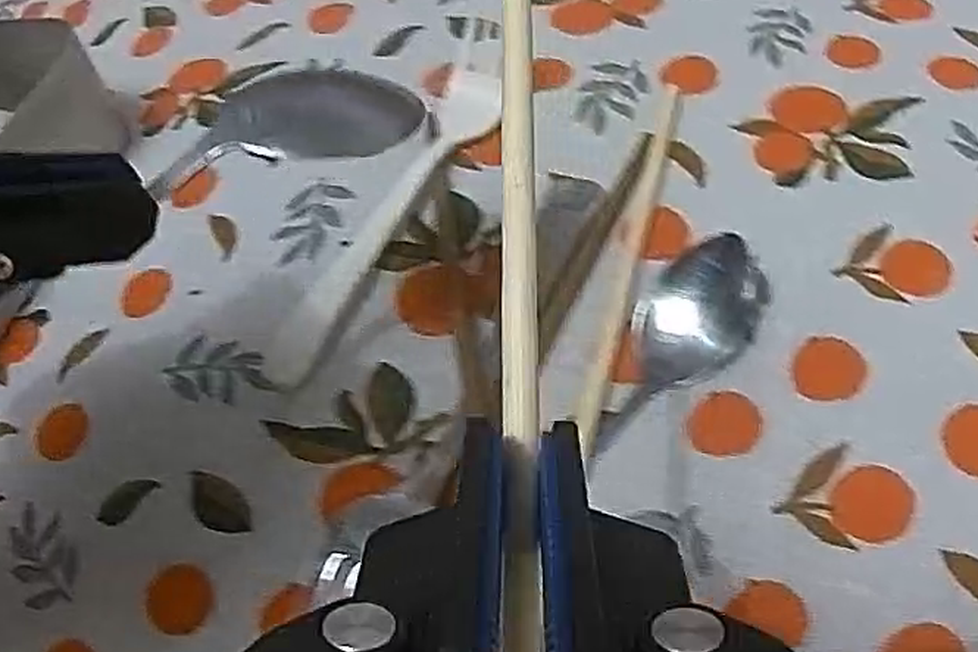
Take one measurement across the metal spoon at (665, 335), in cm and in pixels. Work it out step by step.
True span ≈ 2.7 cm
Edges: (639, 299), (697, 379)
Span in the image = √((697 − 639)² + (379 − 299)²) = 99 px
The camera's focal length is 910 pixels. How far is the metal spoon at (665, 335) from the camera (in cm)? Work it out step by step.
Distance from the camera = focal length × true span / span in the image = 910 × 2.7 / 99 = 24.8 cm
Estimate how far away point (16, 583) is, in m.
0.22
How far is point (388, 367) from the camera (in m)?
0.26
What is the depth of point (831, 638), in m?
0.18
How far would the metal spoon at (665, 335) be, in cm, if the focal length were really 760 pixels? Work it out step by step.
Distance from the camera = focal length × true span / span in the image = 760 × 2.7 / 99 = 20.7 cm
